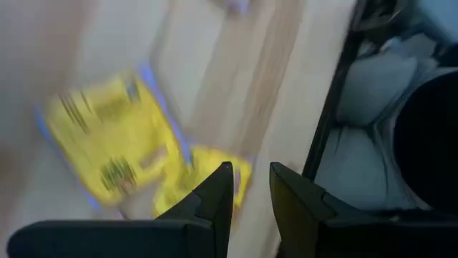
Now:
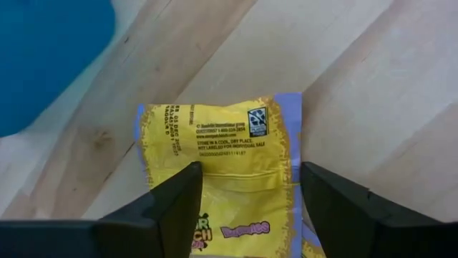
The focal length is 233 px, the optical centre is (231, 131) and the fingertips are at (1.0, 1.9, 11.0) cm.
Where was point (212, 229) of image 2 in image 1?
[132, 166]
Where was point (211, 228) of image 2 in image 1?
[132, 166]
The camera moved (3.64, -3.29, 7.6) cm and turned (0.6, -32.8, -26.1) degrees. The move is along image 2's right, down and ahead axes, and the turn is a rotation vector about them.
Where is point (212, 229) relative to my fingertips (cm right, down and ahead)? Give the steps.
Match in image 1: (132, 166)
Lens distortion: small
Corrected for the turn = (132, 166) rotated by (-0.6, 32.8, 26.1) degrees = (261, 151)
Parallax in y = 151 - 229 = -78 px
Pixels from centre = 151 - 131 = 20 px
Depth = (focal length * move down - pixels from centre * move ahead) / parallax = (233 * (-3.29) - 20 * 7.6) / (-78) = (-766.57 - 152) / (-78) = -918.57 / (-78) = 11.8 cm
Right of the camera = (x - centre x) * depth / focal length = (212 - 231) * 11.8 / 233 = -1.0 cm
Down from the camera = (y - centre y) * depth / focal length = (229 - 131) * 11.8 / 233 = 5.0 cm
Offset = (right, down, depth) - fingertips = (-1.0, 5.0, 11.8) - (1.0, 1.9, 11.0) = (-2.0, 3.1, 0.8) cm
Between the fingers? no
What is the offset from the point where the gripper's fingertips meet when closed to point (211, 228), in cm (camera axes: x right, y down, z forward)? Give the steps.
Match in image 1: (132, 166)
Lens distortion: small
Corrected for the turn = (132, 166) rotated by (-0.6, 32.8, 26.1) degrees = (261, 151)
Parallax in y = 151 - 228 = -77 px
Pixels from centre = 151 - 131 = 20 px
Depth = (focal length * move down - pixels from centre * move ahead) / parallax = (233 * (-3.29) - 20 * 7.6) / (-77) = (-766.57 - 152) / (-77) = -918.57 / (-77) = 11.9 cm
Right of the camera = (x - centre x) * depth / focal length = (211 - 231) * 11.9 / 233 = -1.0 cm
Down from the camera = (y - centre y) * depth / focal length = (228 - 131) * 11.9 / 233 = 5.0 cm
Offset = (right, down, depth) - fingertips = (-1.0, 5.0, 11.9) - (1.0, 1.9, 11.0) = (-2.0, 3.1, 0.9) cm
Between the fingers? no
